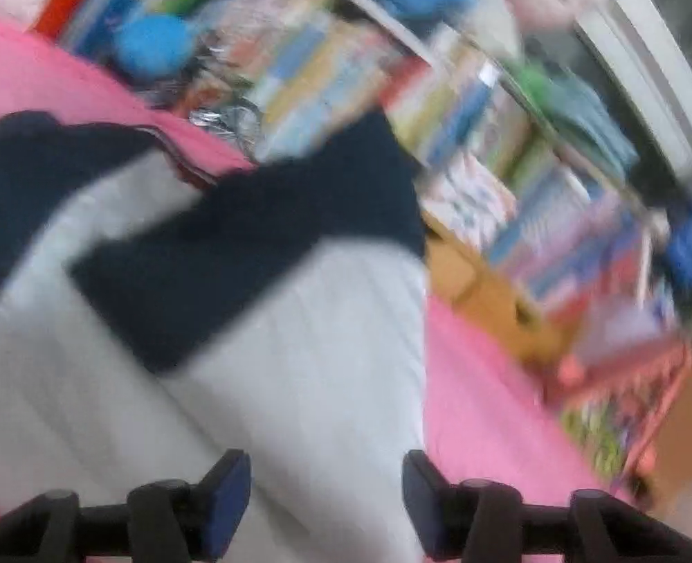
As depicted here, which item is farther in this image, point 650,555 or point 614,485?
point 614,485

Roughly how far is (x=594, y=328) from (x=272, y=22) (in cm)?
66.3

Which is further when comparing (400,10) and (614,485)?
(614,485)

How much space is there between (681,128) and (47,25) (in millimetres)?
1027

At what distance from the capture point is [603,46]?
72.6 centimetres

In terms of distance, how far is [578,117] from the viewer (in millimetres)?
694

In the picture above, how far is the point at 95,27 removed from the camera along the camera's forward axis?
0.443m

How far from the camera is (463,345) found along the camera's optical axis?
2.132ft

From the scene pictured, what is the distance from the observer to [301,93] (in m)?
0.585

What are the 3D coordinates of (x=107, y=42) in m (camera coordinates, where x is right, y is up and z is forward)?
(-0.242, 0.255, 0.457)

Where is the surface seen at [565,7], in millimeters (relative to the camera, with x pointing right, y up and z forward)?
(308, 394, 610)

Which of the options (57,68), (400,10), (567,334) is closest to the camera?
(57,68)

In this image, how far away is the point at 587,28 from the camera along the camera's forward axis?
0.706 m

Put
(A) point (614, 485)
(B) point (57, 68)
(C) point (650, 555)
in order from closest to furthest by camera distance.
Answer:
(C) point (650, 555) → (B) point (57, 68) → (A) point (614, 485)

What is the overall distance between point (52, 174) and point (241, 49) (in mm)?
367

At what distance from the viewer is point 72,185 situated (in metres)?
0.230

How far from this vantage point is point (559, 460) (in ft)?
1.966

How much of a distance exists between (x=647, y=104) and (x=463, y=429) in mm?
728

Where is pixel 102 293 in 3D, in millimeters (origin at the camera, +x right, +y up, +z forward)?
(-101, -3, 200)

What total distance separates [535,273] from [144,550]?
777mm

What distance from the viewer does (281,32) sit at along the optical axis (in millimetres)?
533

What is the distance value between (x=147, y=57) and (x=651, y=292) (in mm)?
802

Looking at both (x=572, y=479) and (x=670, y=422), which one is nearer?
(x=572, y=479)
